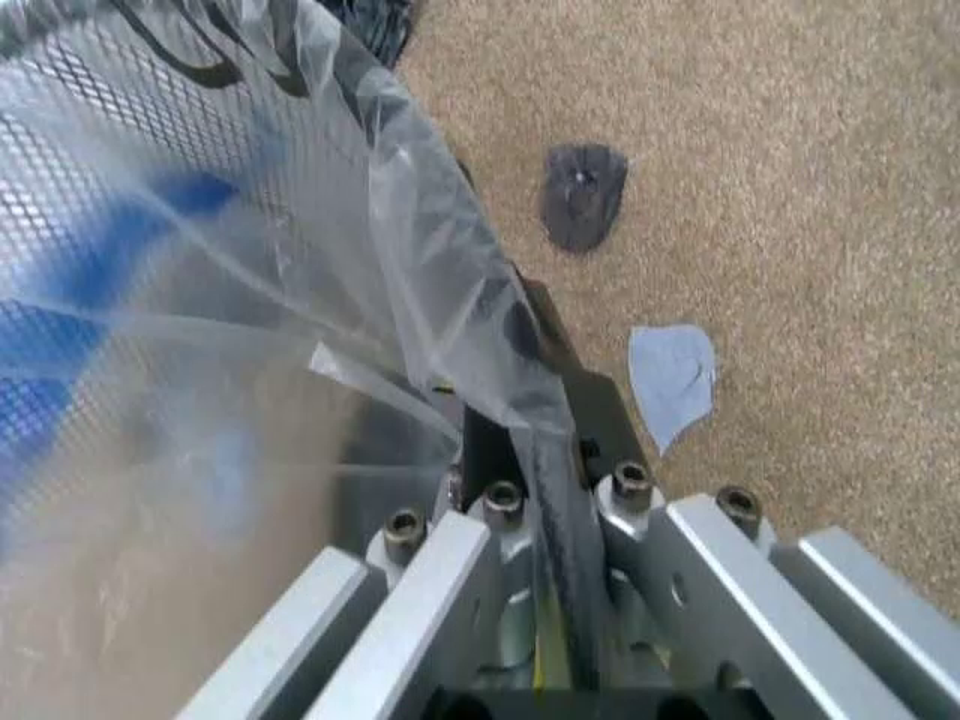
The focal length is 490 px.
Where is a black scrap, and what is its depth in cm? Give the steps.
Location: (581, 195)
Opposite edges: (543, 191), (620, 203)
Apparent size = sqrt((620 - 543)**2 + (203 - 191)**2) = 78 px
True size ~ 5.3 cm
Depth = focal length * true size / apparent size = 490 * 5.3 / 78 = 33.3 cm
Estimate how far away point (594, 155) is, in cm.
33.1
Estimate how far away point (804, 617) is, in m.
0.06
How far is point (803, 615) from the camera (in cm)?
6.0
